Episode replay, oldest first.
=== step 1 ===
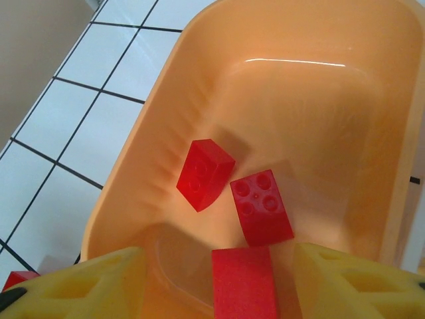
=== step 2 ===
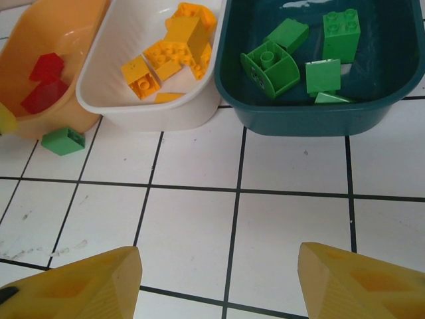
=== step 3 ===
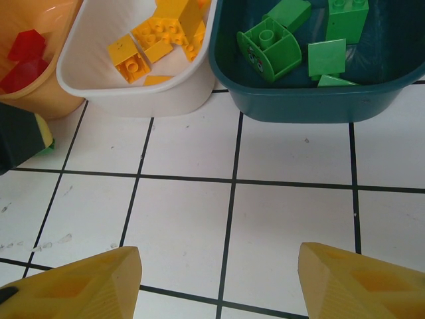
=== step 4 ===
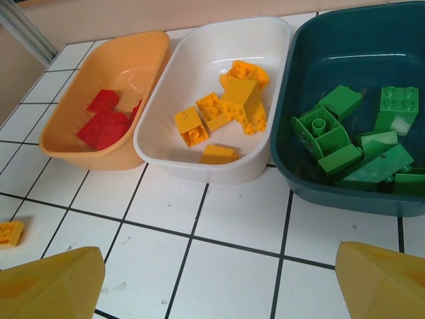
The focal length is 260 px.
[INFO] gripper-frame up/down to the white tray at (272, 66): 1.1 inches up
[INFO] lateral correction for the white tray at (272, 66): 3.3 inches to the right
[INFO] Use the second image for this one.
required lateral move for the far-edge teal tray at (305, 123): right
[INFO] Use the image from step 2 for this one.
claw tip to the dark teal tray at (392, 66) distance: 9.8 inches
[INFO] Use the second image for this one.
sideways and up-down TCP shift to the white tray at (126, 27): 4.8 inches to the left, then 3.1 inches up
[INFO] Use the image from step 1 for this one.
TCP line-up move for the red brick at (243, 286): 0.6 inches to the right, then 2.4 inches down
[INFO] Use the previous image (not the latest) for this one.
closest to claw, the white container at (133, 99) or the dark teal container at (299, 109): the dark teal container
